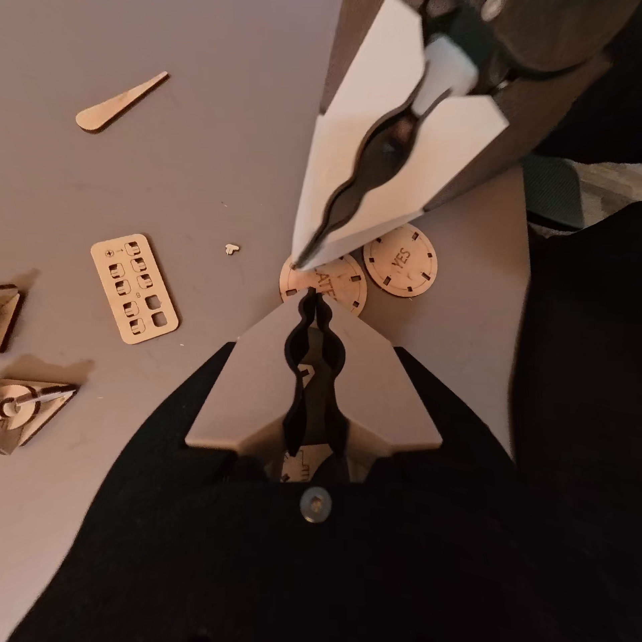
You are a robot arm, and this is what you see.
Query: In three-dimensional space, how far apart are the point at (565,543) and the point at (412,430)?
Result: ~15.2 cm.
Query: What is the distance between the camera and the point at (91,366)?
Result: ~12.4 cm.
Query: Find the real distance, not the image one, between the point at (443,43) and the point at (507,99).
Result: ~3.5 cm.
